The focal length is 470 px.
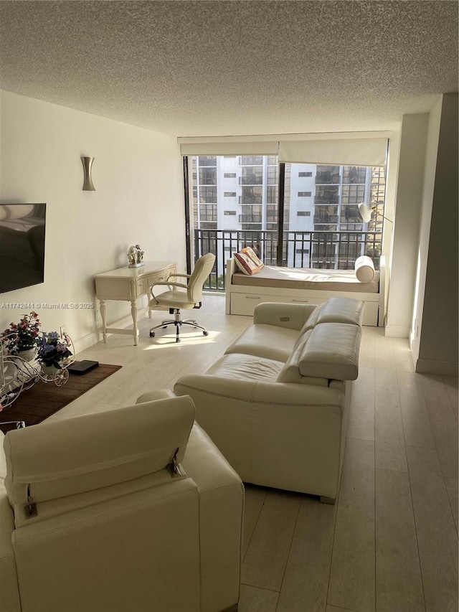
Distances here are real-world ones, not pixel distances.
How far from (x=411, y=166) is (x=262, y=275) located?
2.17m

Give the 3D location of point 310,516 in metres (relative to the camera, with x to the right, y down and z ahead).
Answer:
(0.38, 1.00, 2.24)

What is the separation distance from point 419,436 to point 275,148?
4463mm

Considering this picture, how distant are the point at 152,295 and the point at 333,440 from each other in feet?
10.3

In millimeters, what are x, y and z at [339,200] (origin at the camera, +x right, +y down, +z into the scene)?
(1556, -1490, 6660)

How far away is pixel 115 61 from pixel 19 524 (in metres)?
2.43

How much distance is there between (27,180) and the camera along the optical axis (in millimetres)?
3717

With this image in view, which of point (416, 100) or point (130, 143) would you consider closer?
point (416, 100)

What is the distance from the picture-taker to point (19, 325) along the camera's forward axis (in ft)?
11.7

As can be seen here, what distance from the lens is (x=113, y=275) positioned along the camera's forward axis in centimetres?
467

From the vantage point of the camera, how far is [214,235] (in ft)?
24.3

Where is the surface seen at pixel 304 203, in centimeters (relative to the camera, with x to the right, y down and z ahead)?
(107, -147, 676)

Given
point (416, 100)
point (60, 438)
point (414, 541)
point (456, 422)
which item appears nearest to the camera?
point (60, 438)

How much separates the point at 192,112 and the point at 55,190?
56.4 inches

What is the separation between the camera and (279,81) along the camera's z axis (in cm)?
310

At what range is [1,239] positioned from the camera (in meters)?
3.35

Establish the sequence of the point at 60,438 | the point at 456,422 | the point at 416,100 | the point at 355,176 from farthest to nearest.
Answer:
the point at 355,176
the point at 416,100
the point at 456,422
the point at 60,438

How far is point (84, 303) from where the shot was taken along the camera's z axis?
459cm

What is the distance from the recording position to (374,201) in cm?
647

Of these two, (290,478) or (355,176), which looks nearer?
(290,478)

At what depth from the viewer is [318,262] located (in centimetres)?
703

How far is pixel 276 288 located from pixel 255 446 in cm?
367
